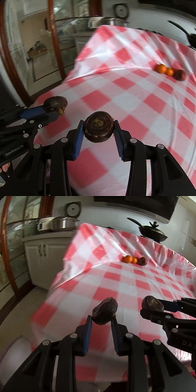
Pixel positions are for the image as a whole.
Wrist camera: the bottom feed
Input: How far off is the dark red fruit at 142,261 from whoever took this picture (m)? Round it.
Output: 0.46 meters.
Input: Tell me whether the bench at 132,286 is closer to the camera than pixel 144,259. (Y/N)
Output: Y.
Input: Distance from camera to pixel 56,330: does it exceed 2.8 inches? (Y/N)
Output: Y.
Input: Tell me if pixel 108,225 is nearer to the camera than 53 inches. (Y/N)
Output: Y.
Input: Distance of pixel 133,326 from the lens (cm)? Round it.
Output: 17 centimeters.
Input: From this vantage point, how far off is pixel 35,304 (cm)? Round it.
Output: 99 centimeters.
